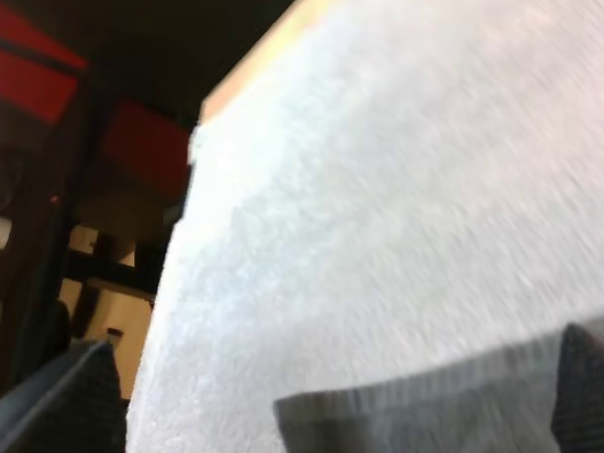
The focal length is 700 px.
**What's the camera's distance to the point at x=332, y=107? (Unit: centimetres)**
51.5 cm.

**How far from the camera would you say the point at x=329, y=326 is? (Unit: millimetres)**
418 mm.

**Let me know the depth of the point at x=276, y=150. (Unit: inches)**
23.0 in.

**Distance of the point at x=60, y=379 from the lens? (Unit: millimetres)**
88 mm.

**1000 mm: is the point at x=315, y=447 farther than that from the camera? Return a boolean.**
False

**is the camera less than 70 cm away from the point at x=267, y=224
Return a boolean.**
True

